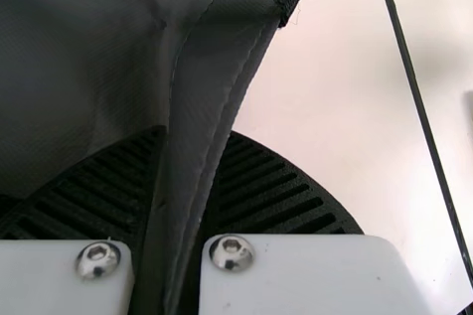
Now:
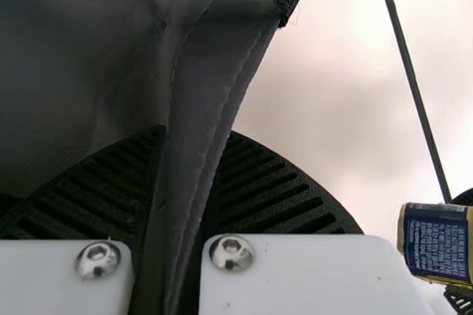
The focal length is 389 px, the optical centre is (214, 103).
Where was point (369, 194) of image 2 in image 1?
[369, 194]
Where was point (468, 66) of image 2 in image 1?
[468, 66]
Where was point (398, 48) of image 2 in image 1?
[399, 48]
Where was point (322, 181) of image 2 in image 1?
[322, 181]
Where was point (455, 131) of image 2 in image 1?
[455, 131]
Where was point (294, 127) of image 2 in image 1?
[294, 127]
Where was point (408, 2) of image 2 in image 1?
[408, 2]
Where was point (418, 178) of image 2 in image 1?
[418, 178]
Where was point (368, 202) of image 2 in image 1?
[368, 202]
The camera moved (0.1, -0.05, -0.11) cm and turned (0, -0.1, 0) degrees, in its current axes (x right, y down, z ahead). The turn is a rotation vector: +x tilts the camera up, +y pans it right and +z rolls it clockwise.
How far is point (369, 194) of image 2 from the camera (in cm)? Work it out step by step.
In image 1: (369, 194)
Lens distortion: small
Without the rotation = (369, 194) rotated by (0, 0.1, 0) degrees = (370, 194)
Disparity in x = 370 − 369 = 1 px, too small to triangulate
Depth ≈ 45.7 cm
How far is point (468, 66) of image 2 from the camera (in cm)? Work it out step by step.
In image 1: (468, 66)
Lens distortion: small
Without the rotation = (468, 66) rotated by (0, 0.1, 0) degrees = (469, 66)
Disparity in x = 469 − 468 = 1 px, too small to triangulate
Depth ≈ 61.5 cm
